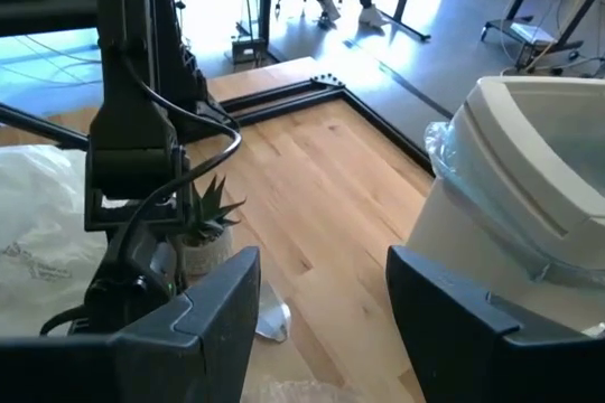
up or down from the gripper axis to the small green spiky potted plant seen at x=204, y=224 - down
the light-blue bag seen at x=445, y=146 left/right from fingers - 12.9 cm right
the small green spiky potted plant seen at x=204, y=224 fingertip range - 36.7 cm
